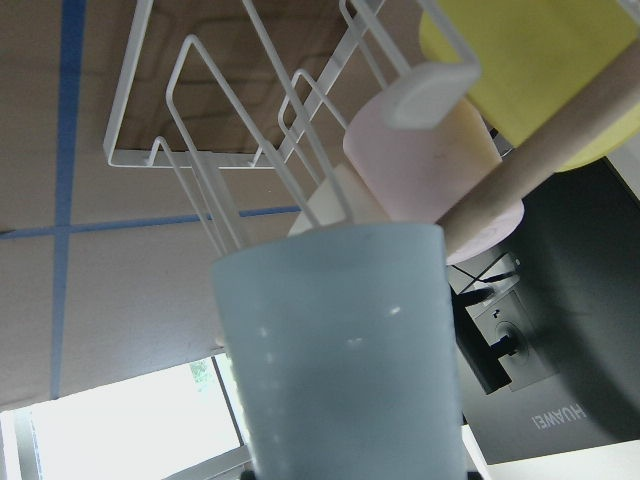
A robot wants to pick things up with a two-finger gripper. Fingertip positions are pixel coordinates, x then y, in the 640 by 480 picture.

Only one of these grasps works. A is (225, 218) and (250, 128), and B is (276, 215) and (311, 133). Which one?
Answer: B

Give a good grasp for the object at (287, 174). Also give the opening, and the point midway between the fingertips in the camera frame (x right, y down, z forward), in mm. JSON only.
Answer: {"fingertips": [[140, 96], [221, 125]], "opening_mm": 54, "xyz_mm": [-76, -70, 258]}

